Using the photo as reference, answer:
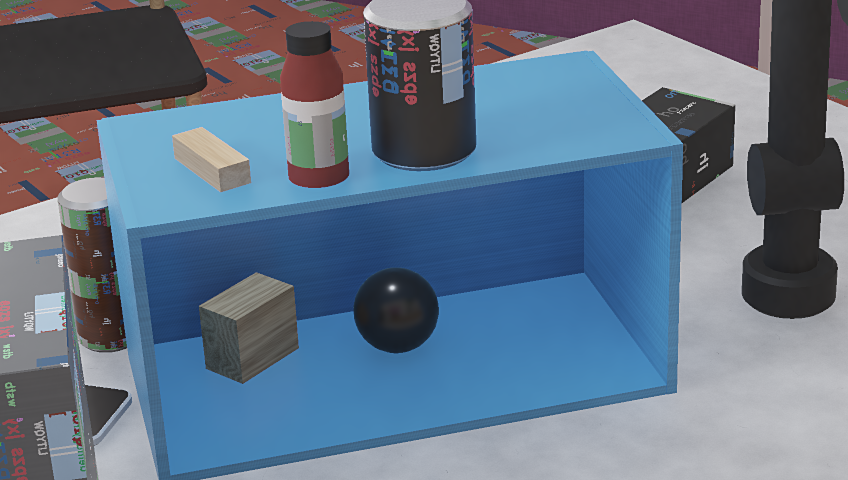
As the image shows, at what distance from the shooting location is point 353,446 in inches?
53.02

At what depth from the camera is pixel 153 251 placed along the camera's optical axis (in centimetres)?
144.5

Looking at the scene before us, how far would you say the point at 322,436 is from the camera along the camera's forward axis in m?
1.353

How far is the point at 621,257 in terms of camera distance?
145.4 centimetres

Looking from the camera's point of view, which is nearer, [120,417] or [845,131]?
[120,417]

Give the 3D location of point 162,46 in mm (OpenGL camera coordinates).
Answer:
(-481, 356, -3416)

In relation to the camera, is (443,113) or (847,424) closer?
(443,113)

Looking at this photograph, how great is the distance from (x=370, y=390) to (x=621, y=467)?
0.207m

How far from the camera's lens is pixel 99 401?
1.409 meters

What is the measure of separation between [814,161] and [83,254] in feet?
1.880

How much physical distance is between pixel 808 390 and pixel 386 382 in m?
0.318

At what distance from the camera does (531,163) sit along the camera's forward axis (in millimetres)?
1288

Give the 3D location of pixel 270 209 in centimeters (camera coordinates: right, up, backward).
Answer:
(-10.3, 2.0, -124.5)

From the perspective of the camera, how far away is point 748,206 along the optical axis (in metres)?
1.671

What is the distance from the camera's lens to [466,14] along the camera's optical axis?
125.1 centimetres

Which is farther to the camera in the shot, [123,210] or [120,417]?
[120,417]

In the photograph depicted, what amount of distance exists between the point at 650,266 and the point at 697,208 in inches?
11.69

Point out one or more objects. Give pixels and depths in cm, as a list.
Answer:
- can [420,82]: 124.9 cm
- block [249,327]: 141.1 cm
